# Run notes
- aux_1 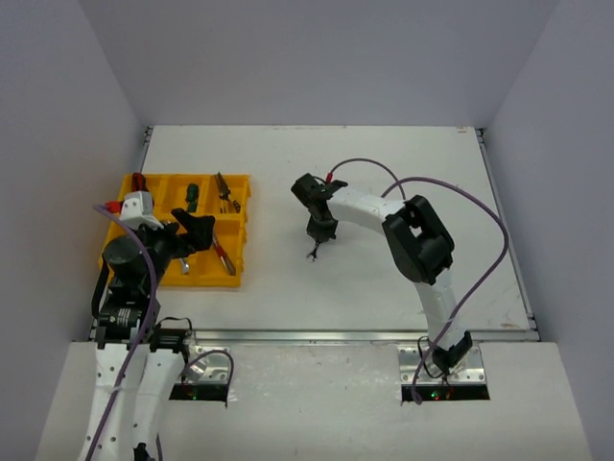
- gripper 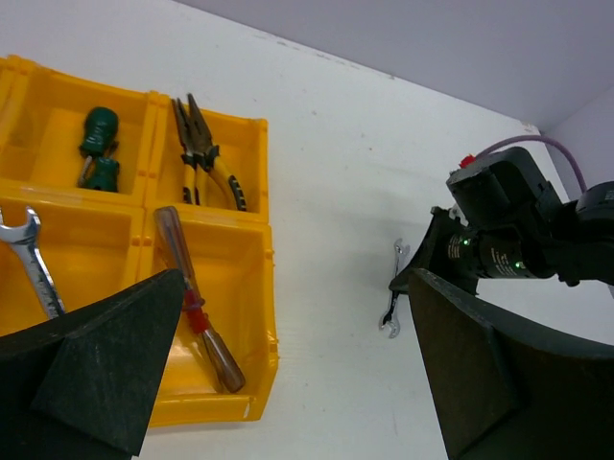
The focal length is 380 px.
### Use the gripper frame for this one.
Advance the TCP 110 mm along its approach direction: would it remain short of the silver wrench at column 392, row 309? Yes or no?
Yes

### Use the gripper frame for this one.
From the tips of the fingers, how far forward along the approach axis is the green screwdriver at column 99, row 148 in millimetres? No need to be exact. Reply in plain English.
Measured along the approach axis, the fingertips are short of the green screwdriver at column 99, row 148 by 237 mm.

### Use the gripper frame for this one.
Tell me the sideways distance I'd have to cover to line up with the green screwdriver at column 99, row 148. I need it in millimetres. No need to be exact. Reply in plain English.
Centering the tool tip on the green screwdriver at column 99, row 148 calls for a sideways translation of 216 mm to the left.

